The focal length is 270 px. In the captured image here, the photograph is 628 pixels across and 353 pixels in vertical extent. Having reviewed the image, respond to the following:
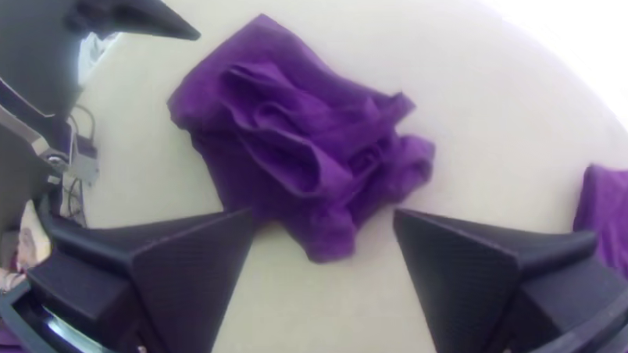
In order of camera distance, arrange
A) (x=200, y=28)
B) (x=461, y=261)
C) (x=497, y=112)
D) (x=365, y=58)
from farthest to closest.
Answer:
(x=200, y=28) > (x=365, y=58) > (x=497, y=112) > (x=461, y=261)

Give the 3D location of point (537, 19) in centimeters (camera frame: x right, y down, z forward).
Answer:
(34.7, -23.2, 24.9)

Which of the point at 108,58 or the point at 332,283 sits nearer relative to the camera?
the point at 332,283

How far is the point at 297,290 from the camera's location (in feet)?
0.879

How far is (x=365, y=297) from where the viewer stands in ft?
0.819

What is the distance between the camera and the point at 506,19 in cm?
26.1

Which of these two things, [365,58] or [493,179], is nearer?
[493,179]

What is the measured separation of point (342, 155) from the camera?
0.212 m

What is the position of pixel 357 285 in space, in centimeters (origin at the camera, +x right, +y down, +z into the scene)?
(4.2, 11.1, 25.4)

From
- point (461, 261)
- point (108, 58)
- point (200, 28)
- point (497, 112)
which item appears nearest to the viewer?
point (461, 261)

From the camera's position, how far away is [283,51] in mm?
254

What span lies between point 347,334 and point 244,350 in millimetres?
128

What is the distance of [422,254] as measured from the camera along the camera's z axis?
0.242 feet

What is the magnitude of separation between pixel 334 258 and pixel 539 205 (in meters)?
0.229

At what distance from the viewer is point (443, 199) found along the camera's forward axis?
24.9 centimetres

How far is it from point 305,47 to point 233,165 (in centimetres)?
14.1

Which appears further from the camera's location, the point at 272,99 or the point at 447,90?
the point at 447,90

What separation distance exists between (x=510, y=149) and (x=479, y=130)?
0.043 metres

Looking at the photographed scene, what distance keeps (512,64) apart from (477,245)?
33.4 cm

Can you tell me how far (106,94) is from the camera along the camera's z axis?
441 mm

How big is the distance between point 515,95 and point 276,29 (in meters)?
0.298

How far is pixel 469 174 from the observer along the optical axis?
245 mm

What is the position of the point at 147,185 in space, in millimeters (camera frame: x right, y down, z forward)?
(-251, 20, 350)
